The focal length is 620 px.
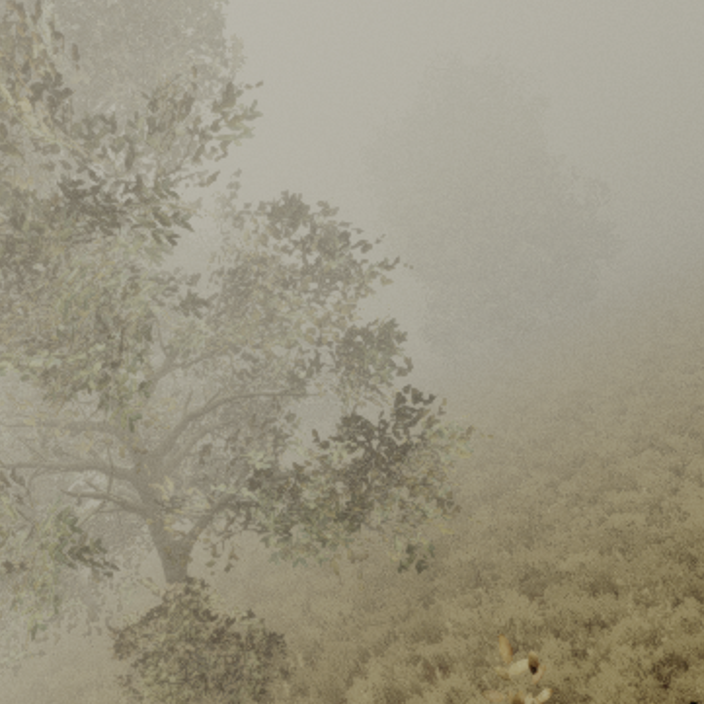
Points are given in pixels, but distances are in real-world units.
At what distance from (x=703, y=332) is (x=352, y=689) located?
18821mm

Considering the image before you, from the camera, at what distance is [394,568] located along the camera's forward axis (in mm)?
13493

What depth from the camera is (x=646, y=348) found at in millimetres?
24263

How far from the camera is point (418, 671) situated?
31.7 feet

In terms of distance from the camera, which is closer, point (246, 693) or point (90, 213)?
point (90, 213)

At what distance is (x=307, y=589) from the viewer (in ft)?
47.6

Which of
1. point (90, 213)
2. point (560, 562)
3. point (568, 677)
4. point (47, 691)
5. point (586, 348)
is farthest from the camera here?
point (586, 348)

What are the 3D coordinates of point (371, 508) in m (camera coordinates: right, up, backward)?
(0.25, -2.83, -11.58)

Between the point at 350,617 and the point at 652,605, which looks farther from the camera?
the point at 350,617

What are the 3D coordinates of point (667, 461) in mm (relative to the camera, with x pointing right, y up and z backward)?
(6085, -2166, -13725)

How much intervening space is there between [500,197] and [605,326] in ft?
37.8

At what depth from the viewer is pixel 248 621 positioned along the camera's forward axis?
34.6ft

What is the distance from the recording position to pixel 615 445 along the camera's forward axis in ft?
49.7

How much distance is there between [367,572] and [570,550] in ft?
14.9

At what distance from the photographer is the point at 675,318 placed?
1093 inches

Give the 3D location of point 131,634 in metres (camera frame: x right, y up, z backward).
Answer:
(-3.54, -4.51, -9.51)

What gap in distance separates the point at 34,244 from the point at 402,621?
8.87 metres

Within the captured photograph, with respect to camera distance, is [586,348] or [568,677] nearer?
[568,677]

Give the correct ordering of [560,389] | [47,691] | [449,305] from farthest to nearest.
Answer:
[449,305] → [560,389] → [47,691]

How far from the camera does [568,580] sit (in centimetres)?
1126

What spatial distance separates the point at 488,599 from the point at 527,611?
6.11ft
